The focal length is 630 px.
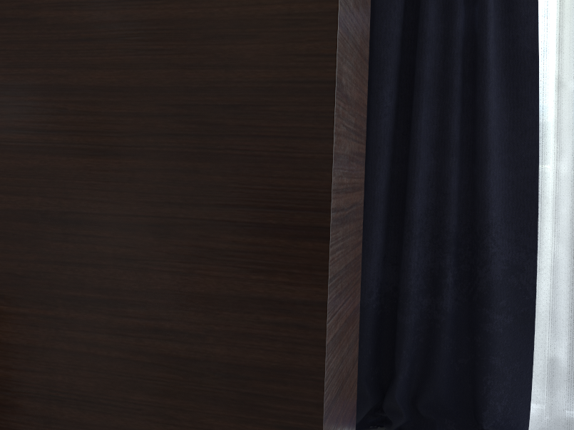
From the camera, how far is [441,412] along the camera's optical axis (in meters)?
2.83

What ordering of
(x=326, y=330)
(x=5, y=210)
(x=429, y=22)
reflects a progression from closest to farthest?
(x=326, y=330), (x=5, y=210), (x=429, y=22)

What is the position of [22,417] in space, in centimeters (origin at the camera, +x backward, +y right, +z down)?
(-139, -56, 43)

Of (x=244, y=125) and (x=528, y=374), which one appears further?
(x=528, y=374)

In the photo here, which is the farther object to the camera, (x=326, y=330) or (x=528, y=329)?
(x=528, y=329)

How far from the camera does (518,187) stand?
2.67 meters

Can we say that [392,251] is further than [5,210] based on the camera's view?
Yes

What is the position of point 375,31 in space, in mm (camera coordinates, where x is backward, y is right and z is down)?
(-2728, 393, -811)

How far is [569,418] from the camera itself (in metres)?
2.72

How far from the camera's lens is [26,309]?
1376mm

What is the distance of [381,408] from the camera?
2.89 meters

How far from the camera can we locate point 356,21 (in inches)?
54.3

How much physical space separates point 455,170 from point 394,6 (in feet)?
2.51

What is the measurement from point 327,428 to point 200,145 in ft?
1.98

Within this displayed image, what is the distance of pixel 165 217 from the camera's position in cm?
128

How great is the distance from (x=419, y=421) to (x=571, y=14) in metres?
1.86

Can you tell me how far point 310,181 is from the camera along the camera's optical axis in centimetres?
120

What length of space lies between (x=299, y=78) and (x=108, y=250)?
53 centimetres

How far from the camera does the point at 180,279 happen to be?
1.28 meters

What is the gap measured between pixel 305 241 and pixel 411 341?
5.62 feet

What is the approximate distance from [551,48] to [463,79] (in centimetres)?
39

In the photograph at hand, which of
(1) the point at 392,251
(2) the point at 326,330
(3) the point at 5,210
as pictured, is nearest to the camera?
(2) the point at 326,330

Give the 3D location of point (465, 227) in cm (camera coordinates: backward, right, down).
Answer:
(-277, 78, 5)
